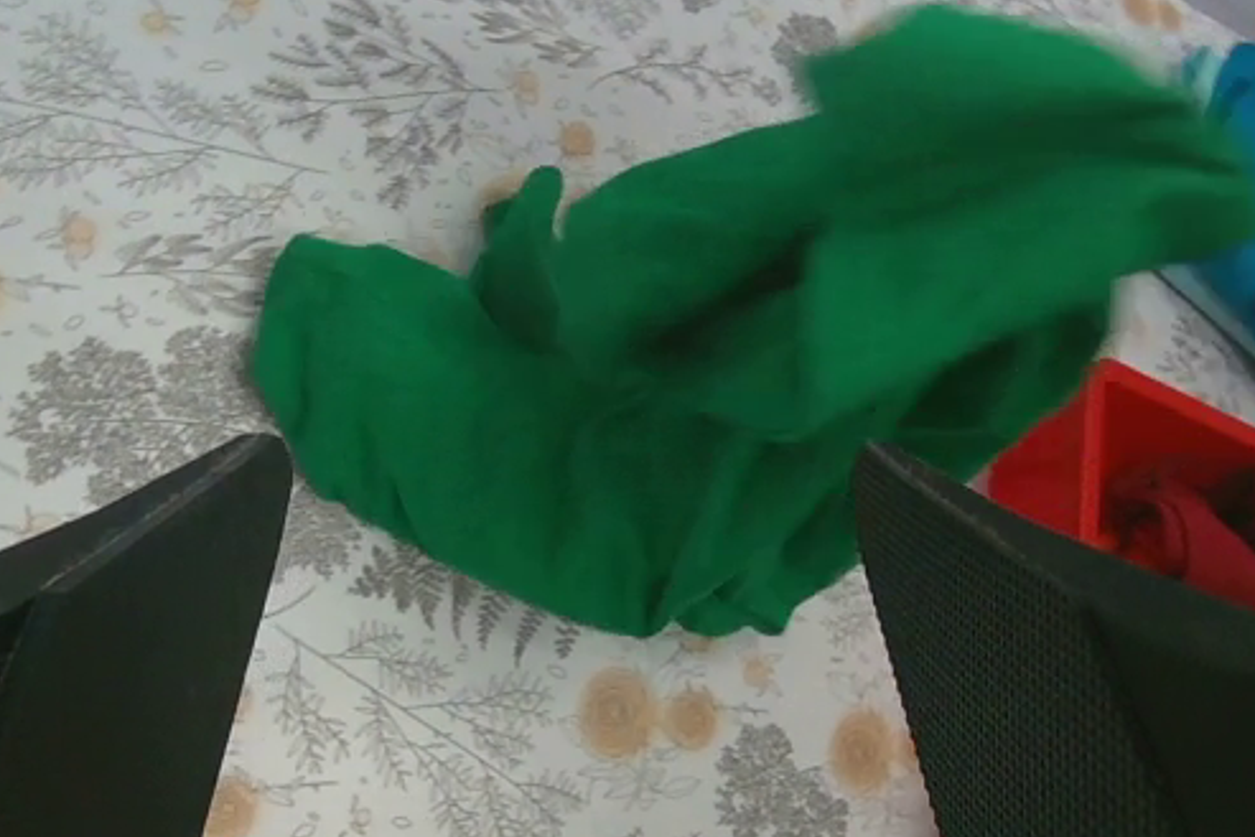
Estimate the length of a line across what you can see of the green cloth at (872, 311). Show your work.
Real size: about 32.2 cm
Endpoints: (347, 506), (1251, 171)
Size in the image = sqrt((1251 - 347)^2 + (506 - 171)^2) = 964 px
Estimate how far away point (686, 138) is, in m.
0.54
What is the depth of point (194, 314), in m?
0.41
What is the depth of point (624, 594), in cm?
42.3
